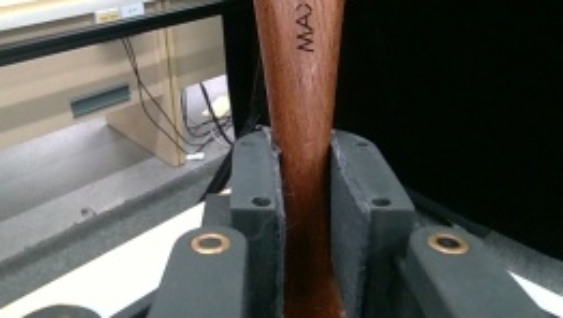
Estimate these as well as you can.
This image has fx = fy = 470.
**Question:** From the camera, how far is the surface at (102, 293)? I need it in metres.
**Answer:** 0.51 m

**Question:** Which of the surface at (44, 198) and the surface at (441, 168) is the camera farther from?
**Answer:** the surface at (44, 198)

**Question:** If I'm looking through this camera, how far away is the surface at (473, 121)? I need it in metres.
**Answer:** 1.04 m

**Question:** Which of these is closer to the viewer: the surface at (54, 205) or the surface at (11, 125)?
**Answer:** the surface at (11, 125)

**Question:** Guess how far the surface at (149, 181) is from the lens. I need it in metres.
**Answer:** 1.74 m

